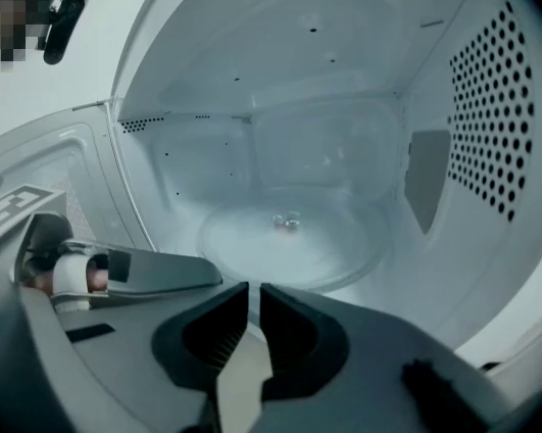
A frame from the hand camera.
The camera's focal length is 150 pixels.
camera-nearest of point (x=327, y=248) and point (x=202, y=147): point (x=327, y=248)
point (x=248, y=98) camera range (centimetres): 20.8
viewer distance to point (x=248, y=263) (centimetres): 16.8
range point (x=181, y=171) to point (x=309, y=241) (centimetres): 21.1
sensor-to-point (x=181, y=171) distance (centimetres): 20.7
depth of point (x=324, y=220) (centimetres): 22.6
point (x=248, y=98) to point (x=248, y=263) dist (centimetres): 24.5
